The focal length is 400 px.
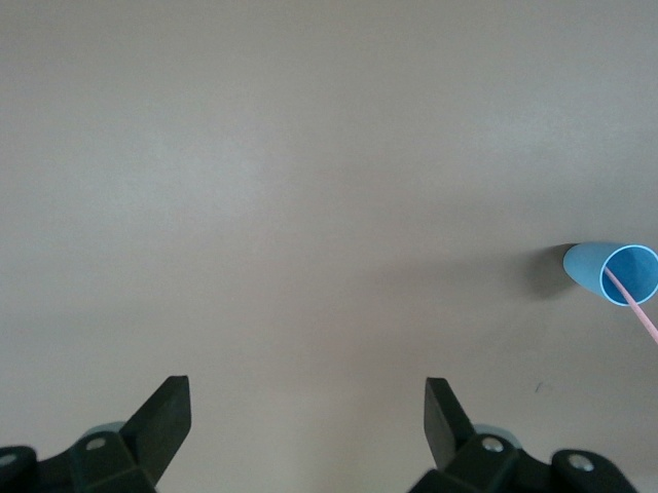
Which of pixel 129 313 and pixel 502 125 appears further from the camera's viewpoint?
pixel 129 313

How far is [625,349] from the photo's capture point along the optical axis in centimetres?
61.2

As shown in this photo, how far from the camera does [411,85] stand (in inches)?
21.98

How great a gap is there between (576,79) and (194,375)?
71.2 cm

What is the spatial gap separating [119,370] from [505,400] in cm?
60.8

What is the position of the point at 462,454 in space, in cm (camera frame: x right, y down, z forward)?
(3.5, 5.5, 10.6)

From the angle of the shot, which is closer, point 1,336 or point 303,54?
point 303,54

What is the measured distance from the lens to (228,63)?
55.5cm

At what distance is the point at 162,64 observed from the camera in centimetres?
55.5

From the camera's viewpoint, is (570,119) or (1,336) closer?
(570,119)

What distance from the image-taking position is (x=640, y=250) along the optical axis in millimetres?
488

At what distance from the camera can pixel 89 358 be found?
617 mm

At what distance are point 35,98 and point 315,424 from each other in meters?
0.636

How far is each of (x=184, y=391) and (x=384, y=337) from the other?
19.20 inches

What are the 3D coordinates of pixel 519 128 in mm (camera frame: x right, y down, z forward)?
(268, -175, 566)

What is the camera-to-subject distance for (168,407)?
133 millimetres

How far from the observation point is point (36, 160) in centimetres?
57.4
